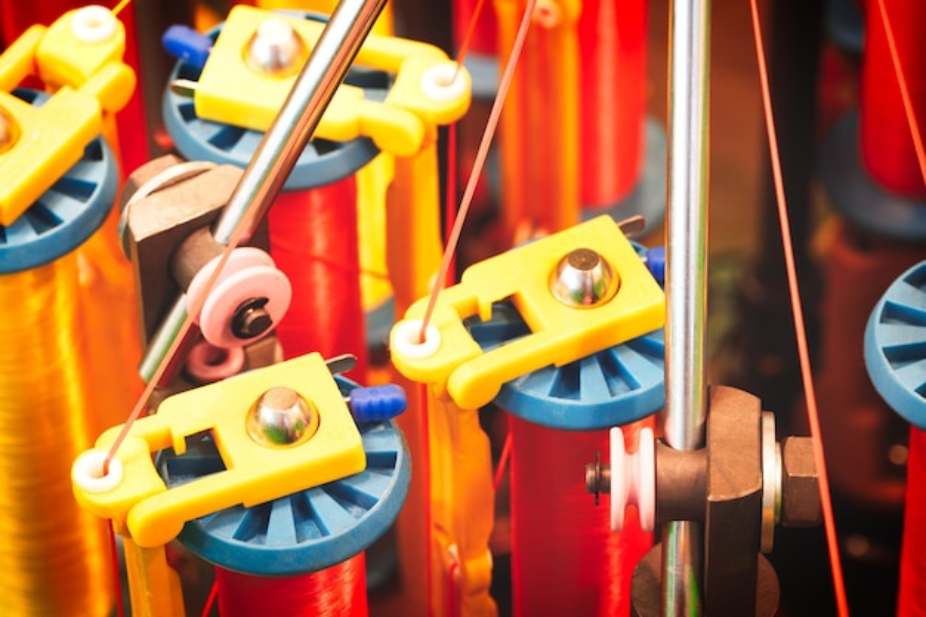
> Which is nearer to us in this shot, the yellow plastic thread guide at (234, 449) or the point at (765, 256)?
yellow plastic thread guide at (234, 449)
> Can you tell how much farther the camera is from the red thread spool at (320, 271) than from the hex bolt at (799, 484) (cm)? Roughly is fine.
17
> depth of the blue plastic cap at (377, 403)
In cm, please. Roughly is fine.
90
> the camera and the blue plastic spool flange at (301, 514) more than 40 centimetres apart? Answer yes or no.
yes
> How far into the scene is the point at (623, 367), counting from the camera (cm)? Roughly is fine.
92
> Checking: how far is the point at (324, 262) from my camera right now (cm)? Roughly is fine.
100
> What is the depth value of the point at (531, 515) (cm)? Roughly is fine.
95
